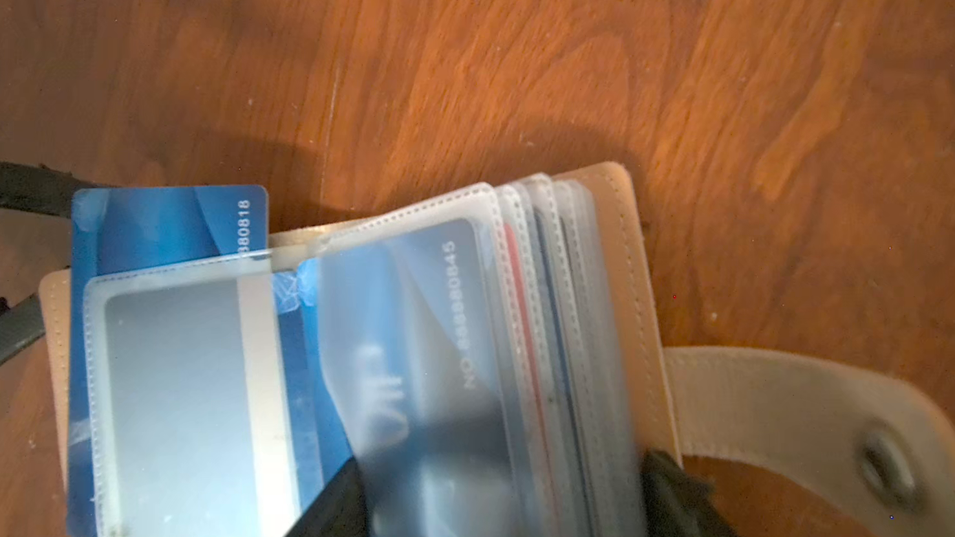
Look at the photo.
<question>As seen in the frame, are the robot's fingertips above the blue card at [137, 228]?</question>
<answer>No</answer>
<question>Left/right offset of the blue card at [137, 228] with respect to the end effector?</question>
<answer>Left: 8.4 cm</answer>
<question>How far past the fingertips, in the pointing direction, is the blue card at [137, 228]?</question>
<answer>2.4 cm</answer>
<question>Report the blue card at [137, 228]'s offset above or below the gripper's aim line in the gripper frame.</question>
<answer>Up: 4.5 cm</answer>
